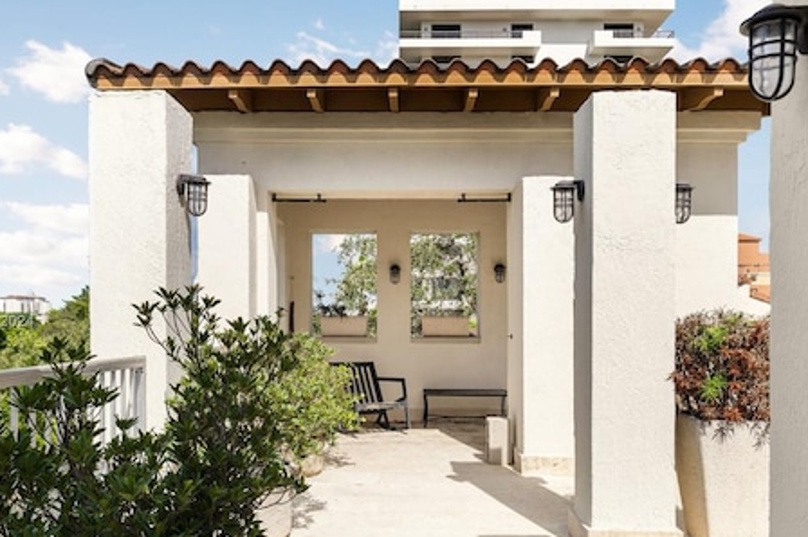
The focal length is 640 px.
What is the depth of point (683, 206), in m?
5.711
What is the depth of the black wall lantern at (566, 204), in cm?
429.7
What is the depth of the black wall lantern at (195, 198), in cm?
415.2
